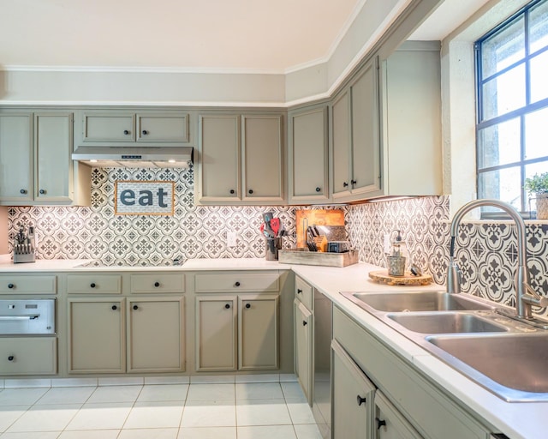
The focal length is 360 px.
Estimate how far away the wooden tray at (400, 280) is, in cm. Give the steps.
Endpoints: (368, 276), (433, 280)
Real size: about 34.6 cm
Size in the image = sqrt((433 - 368)^2 + (280 - 276)^2) = 65 px
Distance = focal length * real size / size in the image = 360 * 34.6 / 65 = 191.6 cm
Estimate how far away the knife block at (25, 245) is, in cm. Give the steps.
Endpoints: (22, 226), (23, 263)
Real size: about 30.0 cm
Size in the image = sqrt((23 - 22)^2 + (263 - 226)^2) = 37 px
Distance = focal length * real size / size in the image = 360 * 30.0 / 37 = 291.9 cm
